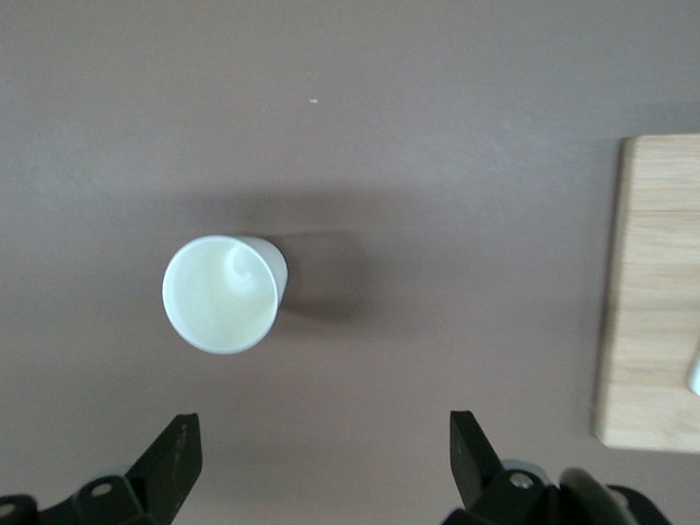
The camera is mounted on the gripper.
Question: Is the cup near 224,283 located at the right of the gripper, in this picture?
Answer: no

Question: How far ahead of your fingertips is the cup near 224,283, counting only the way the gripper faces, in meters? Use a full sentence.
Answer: The forward offset of the cup near 224,283 from the gripper's fingertips along the gripper's axis is 0.179 m.

